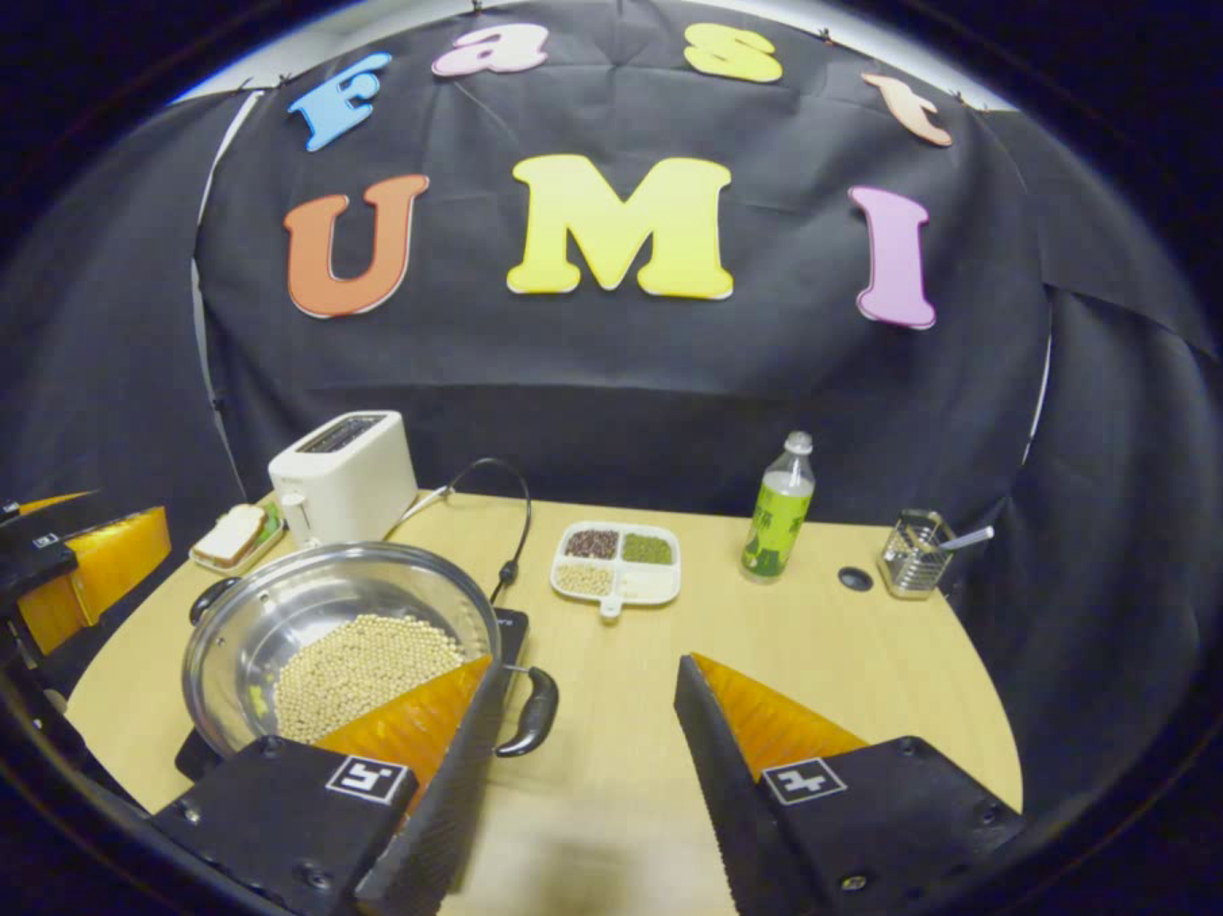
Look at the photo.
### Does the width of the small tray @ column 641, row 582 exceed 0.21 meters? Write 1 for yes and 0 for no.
0

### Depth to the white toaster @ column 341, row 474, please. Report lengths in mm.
455

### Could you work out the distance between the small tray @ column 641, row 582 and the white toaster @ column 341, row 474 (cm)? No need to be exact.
39

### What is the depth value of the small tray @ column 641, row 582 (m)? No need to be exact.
0.51

